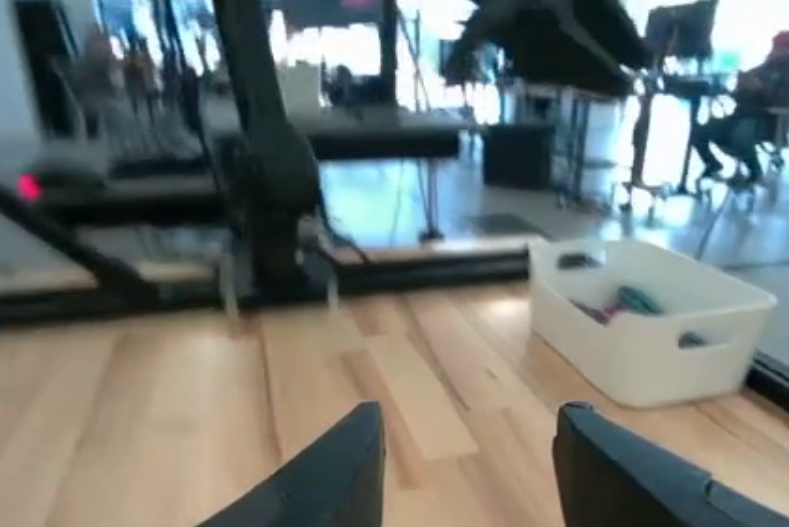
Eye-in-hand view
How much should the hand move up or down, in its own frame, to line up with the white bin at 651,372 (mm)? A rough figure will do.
145mm down
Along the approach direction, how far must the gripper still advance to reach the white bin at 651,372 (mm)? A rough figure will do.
324mm
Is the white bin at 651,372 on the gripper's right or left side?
Right
